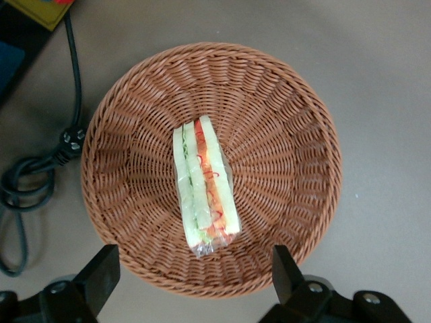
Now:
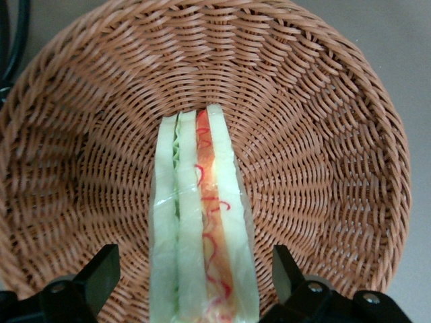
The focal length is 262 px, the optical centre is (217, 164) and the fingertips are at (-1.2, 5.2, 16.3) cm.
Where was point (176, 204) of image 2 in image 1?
[189, 178]
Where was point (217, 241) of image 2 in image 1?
[213, 193]
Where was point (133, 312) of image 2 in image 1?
[178, 255]
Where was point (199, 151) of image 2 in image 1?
[198, 146]
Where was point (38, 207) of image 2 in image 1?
[111, 197]
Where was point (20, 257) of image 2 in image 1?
[108, 226]
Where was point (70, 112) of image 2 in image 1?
[118, 137]
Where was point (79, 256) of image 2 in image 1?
[139, 225]
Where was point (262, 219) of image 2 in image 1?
[249, 182]
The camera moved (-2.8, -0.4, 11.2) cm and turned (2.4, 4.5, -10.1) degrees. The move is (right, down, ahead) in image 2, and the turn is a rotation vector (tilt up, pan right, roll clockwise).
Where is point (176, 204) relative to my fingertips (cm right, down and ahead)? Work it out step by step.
Same point in image 1: (189, 178)
Lens distortion: small
Without the rotation = (189, 178) rotated by (-2.4, -4.5, 10.1) degrees = (165, 182)
Shift in y = 182 - 204 = -22 px
Pixels from centre = 182 - 164 = 18 px
Depth = (focal length * move down - pixels from centre * move ahead) / shift = (262 * (-0.4) - 18 * 11.2) / (-22) = (-104.8 - 201.6) / (-22) = -306.4 / (-22) = 13.9 cm
Right of the camera = (x - centre x) * depth / focal length = (176 - 217) * 13.9 / 262 = -2.2 cm
Down from the camera = (y - centre y) * depth / focal length = (204 - 164) * 13.9 / 262 = 2.1 cm
Offset = (right, down, depth) - fingertips = (-2.2, 2.1, 13.9) - (-1.2, 5.2, 16.3) = (-1.0, -3.1, -2.4) cm
If I closed now, would that point be between the fingertips? no
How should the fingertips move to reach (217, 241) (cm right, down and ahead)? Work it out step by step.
Same point in image 1: (213, 193)
Lens distortion: small
Without the rotation = (213, 193) rotated by (-2.4, -4.5, 10.1) degrees = (186, 201)
Shift in y = 201 - 241 = -40 px
Pixels from centre = 201 - 164 = 37 px
Depth = (focal length * move down - pixels from centre * move ahead) / shift = (262 * (-0.4) - 37 * 11.2) / (-40) = (-104.8 - 414.4) / (-40) = -519.2 / (-40) = 13.0 cm
Right of the camera = (x - centre x) * depth / focal length = (217 - 217) * 13.0 / 262 = 0.0 cm
Down from the camera = (y - centre y) * depth / focal length = (241 - 164) * 13.0 / 262 = 3.8 cm
Offset = (right, down, depth) - fingertips = (0.0, 3.8, 13.0) - (-1.2, 5.2, 16.3) = (1.2, -1.4, -3.3) cm
If I closed now, would that point be between the fingertips? no
